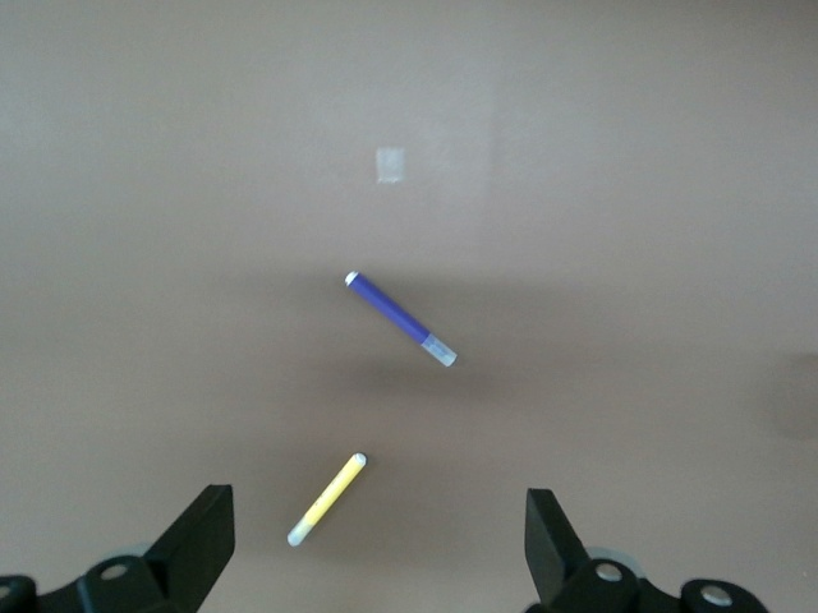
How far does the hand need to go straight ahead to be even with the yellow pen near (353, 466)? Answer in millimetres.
Around 345 millimetres.
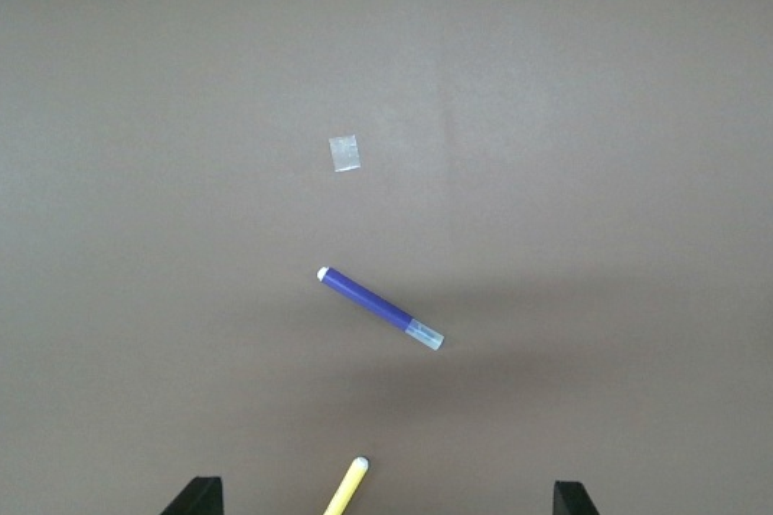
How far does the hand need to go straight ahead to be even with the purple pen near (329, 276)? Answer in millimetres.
Around 364 millimetres.
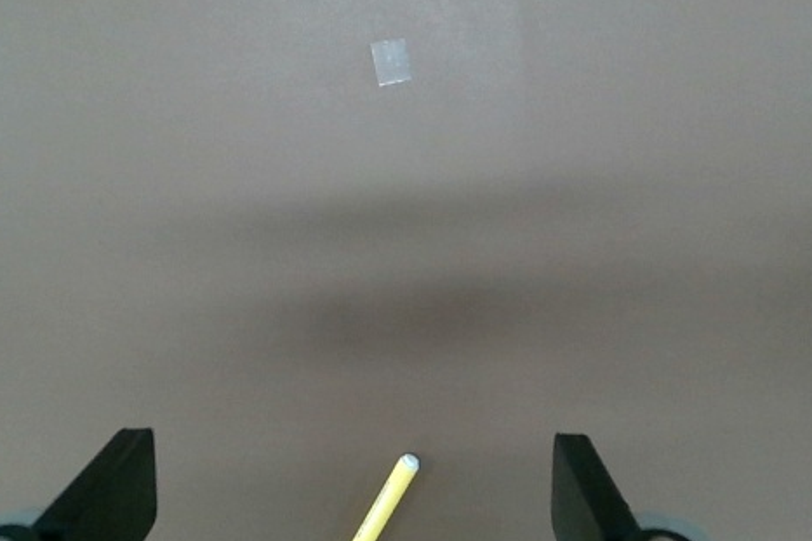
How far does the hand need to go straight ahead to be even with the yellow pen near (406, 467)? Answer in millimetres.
Around 332 millimetres.
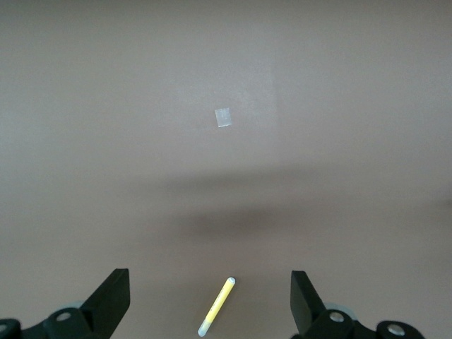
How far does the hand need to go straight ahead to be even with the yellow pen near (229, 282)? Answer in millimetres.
Around 331 millimetres.
